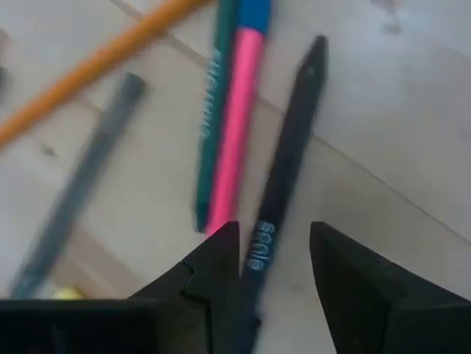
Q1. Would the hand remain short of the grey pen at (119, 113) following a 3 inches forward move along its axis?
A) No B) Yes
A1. A

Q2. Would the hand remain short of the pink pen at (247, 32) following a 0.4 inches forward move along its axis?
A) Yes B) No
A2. A

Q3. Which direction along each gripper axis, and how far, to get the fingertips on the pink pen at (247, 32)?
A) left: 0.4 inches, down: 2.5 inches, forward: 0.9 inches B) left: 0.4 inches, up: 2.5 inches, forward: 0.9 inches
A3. B

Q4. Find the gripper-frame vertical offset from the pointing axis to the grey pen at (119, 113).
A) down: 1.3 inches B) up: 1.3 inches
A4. B

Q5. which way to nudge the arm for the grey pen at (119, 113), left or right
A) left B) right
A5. A

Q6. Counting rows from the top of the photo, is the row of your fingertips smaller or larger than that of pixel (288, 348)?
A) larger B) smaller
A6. B

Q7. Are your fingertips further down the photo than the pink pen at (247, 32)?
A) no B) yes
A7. B

